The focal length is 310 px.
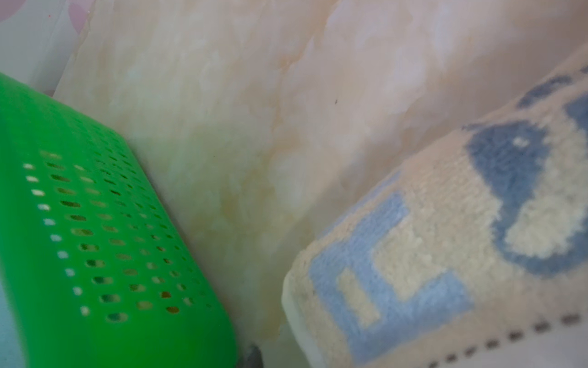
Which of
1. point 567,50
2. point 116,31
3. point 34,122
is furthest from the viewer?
point 116,31

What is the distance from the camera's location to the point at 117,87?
0.839 ft

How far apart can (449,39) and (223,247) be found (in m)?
0.15

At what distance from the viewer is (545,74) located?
0.11 meters

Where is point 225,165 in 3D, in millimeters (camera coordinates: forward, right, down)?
(186, -39, -10)

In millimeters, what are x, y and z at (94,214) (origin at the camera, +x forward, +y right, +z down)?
(134, -80, 12)

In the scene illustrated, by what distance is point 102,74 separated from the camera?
270 millimetres

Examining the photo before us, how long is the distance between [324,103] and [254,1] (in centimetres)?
8.2

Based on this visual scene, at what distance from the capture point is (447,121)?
0.402 feet

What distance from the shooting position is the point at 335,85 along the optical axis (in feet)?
0.50

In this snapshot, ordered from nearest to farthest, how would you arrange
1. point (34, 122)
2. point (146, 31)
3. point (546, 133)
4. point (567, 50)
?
point (546, 133) → point (567, 50) → point (34, 122) → point (146, 31)

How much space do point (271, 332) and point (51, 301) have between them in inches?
3.90

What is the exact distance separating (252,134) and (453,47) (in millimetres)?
109

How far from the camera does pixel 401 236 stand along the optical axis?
0.254 ft

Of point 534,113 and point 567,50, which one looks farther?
point 567,50

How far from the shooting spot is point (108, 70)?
10.44 inches

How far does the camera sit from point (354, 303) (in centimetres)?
8.8

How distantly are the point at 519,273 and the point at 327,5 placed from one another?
0.488 feet

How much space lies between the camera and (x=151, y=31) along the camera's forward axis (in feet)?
0.79

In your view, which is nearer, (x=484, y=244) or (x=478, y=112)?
(x=484, y=244)

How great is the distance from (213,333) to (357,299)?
0.273 feet

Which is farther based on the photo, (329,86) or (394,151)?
(329,86)

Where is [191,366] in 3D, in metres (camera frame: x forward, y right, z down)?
(0.120, -0.038, 0.065)
